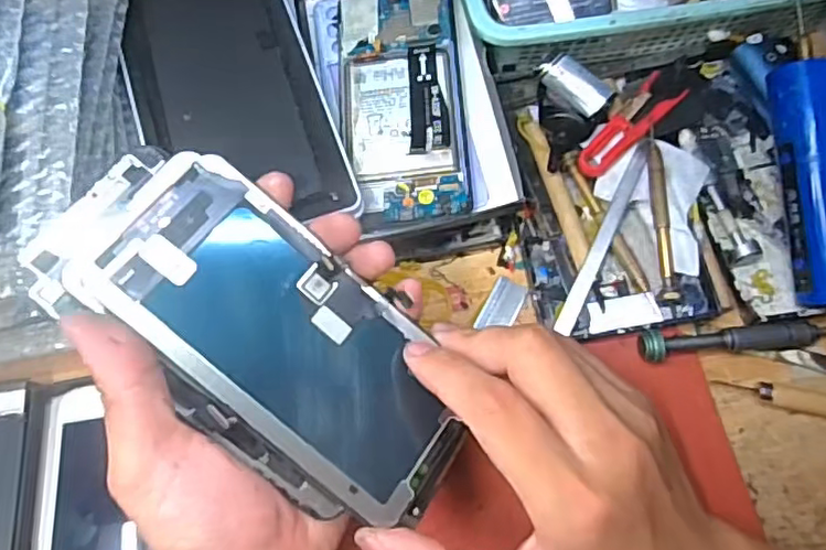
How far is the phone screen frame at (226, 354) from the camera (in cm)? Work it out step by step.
Edge pixels: (79, 198), (441, 481)
Real size ≈ 18.3 cm
Size in pixels = √((441 − 79)² + (481 − 198)²) = 459 px
Focal length ≈ 670 px
Depth = focal length × real size / size in pixels = 670 × 18.3 / 459 = 26.7 cm
